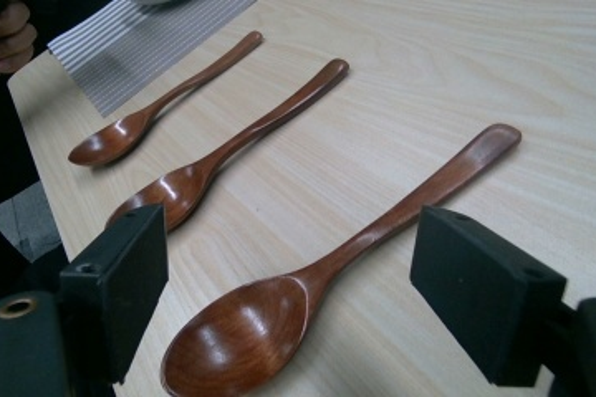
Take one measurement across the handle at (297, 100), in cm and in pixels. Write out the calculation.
Actual size: about 11.0 cm
Opposite edges: (212, 166), (346, 63)
Size in the image = sqrt((346 - 212)^2 + (166 - 63)^2) = 169 px
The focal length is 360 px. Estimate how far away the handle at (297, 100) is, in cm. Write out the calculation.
Distance from the camera = focal length * actual size / size in the image = 360 * 11.0 / 169 = 23.4 cm
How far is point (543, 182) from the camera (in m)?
0.15
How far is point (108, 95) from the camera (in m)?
0.36
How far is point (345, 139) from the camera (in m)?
0.20
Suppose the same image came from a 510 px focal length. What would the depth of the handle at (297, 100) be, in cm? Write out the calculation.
Distance from the camera = focal length * actual size / size in the image = 510 * 11.0 / 169 = 33.2 cm
